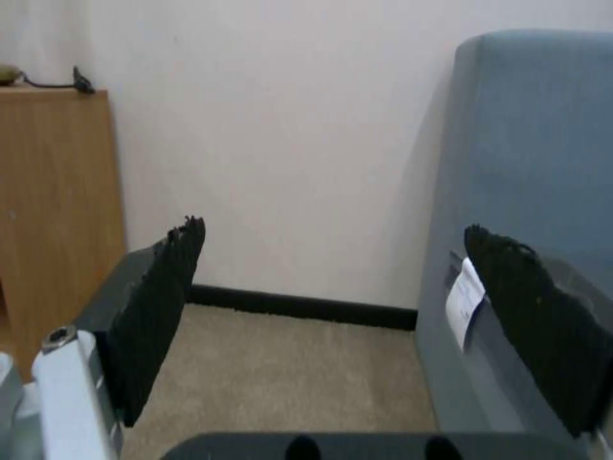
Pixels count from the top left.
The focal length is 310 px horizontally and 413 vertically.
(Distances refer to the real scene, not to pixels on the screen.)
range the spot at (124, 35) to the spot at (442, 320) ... 90 centimeters
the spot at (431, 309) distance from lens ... 73 centimeters
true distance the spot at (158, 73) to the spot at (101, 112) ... 15 centimeters
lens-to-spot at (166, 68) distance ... 78 centimeters
